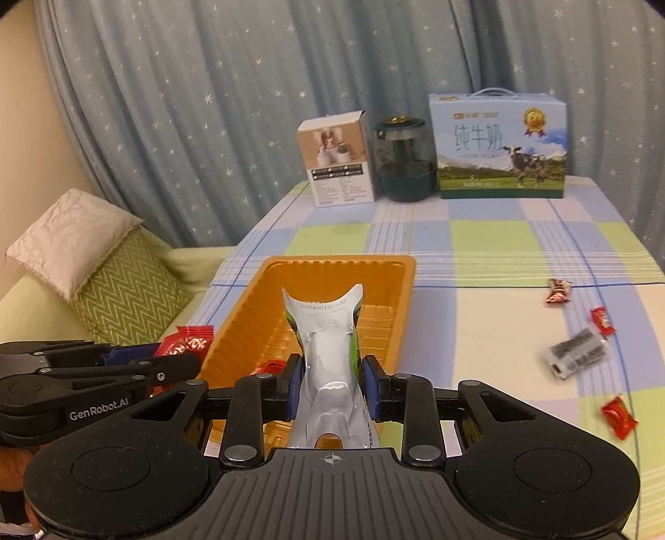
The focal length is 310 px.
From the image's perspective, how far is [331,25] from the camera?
0.606m

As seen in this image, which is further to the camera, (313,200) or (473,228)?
(313,200)

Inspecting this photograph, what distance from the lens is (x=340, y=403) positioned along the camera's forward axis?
0.114 m

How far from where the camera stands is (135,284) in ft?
3.159

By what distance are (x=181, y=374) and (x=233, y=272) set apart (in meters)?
0.409

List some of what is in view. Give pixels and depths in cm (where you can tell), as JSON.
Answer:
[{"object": "small red candy", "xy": [270, 367]}, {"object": "green zigzag cushion", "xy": [127, 291], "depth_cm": 93.5}, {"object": "grey wrapped snack", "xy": [574, 359], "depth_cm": 24.7}]

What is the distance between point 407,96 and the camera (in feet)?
2.417

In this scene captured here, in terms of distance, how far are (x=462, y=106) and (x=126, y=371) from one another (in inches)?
23.79

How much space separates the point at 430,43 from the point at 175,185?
3.261 feet

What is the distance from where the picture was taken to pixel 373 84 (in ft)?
2.379

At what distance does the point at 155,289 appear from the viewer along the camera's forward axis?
3.344ft

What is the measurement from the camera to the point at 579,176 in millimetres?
611

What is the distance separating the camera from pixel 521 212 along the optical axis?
50.8cm

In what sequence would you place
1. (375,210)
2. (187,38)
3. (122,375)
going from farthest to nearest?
(187,38) > (375,210) > (122,375)

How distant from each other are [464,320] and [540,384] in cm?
12.7

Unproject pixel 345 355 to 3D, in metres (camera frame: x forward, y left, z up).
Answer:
(0.133, -0.006, -0.037)

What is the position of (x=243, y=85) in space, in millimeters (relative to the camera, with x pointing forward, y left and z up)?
(776, 256, 539)

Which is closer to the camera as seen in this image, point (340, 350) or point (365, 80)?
point (340, 350)
